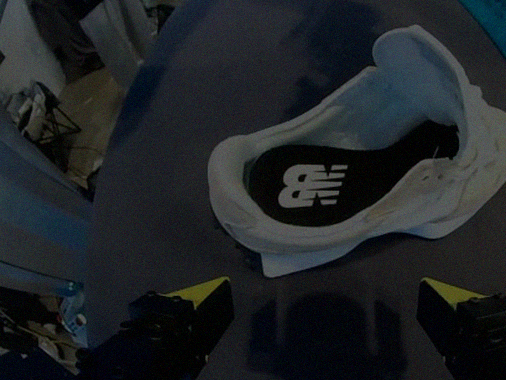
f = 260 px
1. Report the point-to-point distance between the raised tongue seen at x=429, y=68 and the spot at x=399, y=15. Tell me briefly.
Approximately 349 millimeters.
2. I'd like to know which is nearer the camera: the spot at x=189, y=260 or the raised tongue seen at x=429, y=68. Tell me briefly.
Going with the raised tongue seen at x=429, y=68.
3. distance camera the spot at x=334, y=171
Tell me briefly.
Somewhere near 177 millimeters.
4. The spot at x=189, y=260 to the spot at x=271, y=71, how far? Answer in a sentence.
It comes to 247 millimeters.
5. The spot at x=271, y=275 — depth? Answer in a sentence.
Its depth is about 213 millimeters.
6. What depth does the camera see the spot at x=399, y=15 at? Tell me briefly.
About 317 millimeters.
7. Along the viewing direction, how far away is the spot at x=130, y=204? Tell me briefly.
Approximately 294 millimeters.
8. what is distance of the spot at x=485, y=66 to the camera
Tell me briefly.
Around 238 millimeters.
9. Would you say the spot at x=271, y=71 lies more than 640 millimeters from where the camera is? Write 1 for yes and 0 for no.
0
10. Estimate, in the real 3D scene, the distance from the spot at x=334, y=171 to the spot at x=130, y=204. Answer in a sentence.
They're about 242 millimeters apart.
